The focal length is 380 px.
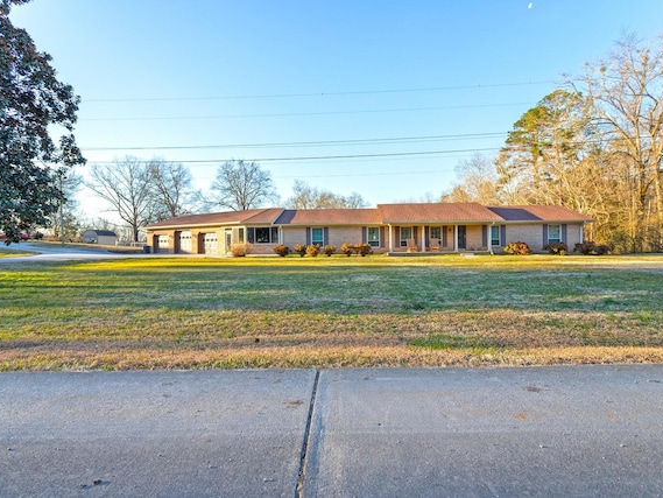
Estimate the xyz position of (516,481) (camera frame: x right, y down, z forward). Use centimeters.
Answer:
(105, 131, 215)

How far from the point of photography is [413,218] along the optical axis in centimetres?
2773

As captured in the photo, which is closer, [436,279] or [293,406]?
[293,406]

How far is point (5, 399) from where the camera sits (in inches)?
132

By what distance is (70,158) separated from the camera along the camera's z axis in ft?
25.9

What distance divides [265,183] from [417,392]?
2190 inches

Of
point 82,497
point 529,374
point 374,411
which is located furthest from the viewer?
point 529,374

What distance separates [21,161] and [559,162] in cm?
3789

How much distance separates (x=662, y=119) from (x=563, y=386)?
35780 mm

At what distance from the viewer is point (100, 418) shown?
9.82 ft

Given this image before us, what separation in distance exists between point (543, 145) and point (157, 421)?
4098cm

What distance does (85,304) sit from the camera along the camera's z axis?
28.0 ft

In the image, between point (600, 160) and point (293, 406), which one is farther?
point (600, 160)

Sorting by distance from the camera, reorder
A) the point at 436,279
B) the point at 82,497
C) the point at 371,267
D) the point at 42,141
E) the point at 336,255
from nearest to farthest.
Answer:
the point at 82,497, the point at 42,141, the point at 436,279, the point at 371,267, the point at 336,255

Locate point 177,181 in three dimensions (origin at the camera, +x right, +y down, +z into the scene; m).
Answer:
(-22.23, -9.79, 56.16)

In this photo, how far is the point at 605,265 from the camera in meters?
16.6

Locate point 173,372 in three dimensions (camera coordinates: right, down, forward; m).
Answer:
(-1.63, 1.27, 3.99)

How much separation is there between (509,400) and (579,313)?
15.9 ft

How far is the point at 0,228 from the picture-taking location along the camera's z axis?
637 centimetres

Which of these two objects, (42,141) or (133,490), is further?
(42,141)

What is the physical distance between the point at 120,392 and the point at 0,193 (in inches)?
176

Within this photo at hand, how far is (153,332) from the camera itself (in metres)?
5.95

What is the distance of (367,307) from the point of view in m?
7.81
